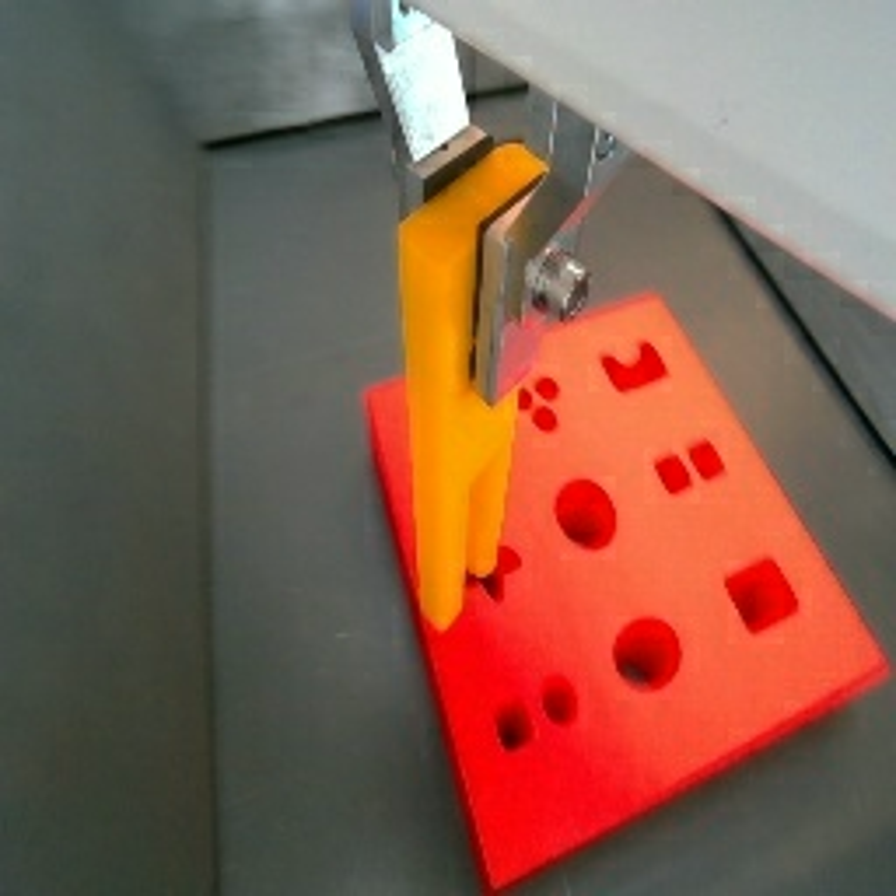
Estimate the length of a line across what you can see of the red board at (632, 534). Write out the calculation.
Physical size ≈ 22.8 cm
Edges: (426, 644), (763, 465)
Size in pixels = √((763 - 426)² + (644 - 465)²) = 382 px
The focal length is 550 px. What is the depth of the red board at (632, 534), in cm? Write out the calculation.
Distance from the camera = focal length × physical size / size in pixels = 550 × 22.8 / 382 = 32.8 cm
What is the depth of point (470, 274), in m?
0.118
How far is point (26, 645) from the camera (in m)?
0.259
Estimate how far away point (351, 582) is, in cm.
36.1
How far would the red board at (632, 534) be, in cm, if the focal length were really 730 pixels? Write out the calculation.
Distance from the camera = focal length × physical size / size in pixels = 730 × 22.8 / 382 = 43.6 cm
